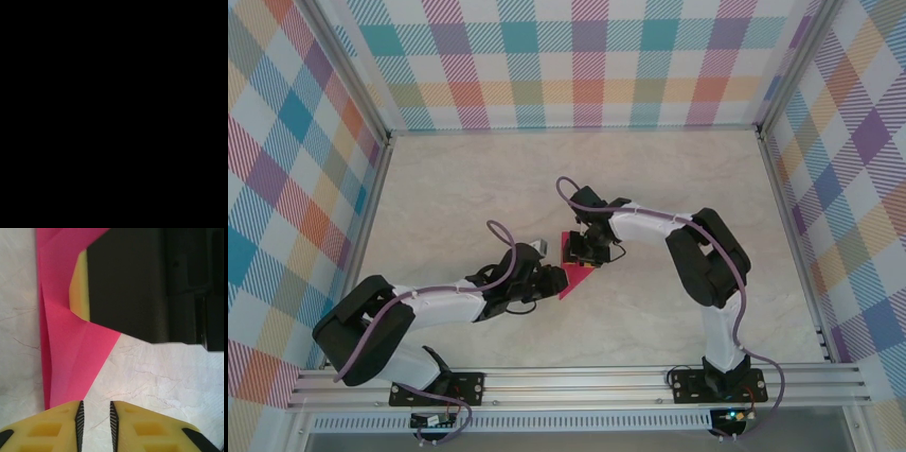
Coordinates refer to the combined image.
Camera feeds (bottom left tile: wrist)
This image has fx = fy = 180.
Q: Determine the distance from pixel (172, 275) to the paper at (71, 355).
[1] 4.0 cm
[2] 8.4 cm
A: [2]
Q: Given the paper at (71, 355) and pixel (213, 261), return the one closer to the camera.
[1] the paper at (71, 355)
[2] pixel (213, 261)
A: [2]
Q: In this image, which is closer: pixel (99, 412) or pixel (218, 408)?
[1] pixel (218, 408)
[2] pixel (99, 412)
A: [2]
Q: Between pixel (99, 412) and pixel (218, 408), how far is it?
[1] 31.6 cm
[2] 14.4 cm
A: [1]
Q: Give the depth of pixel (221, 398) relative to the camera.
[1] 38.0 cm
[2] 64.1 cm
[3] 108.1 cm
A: [1]
